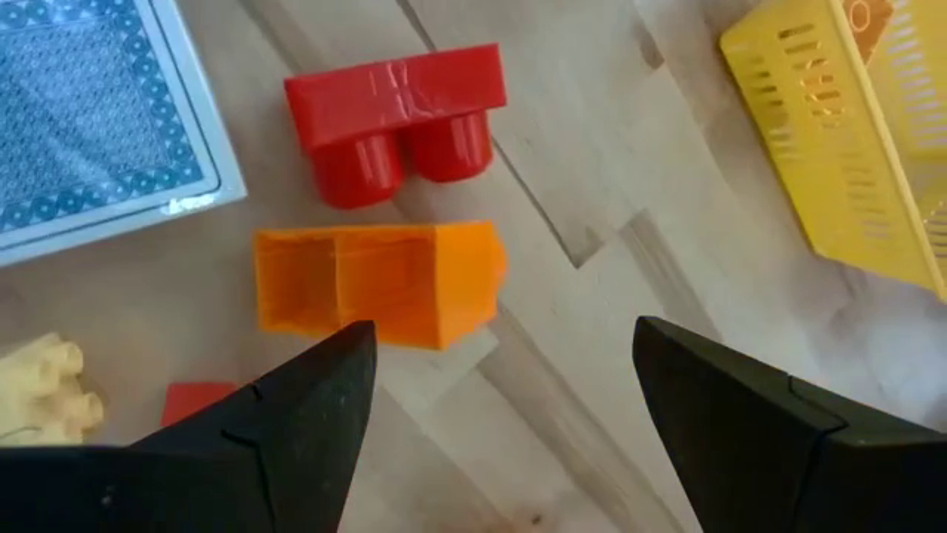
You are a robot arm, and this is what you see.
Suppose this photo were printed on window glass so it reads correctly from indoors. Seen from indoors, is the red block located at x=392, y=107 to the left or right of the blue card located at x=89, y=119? Right.
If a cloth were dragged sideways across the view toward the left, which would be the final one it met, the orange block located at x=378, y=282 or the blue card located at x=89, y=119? The blue card.
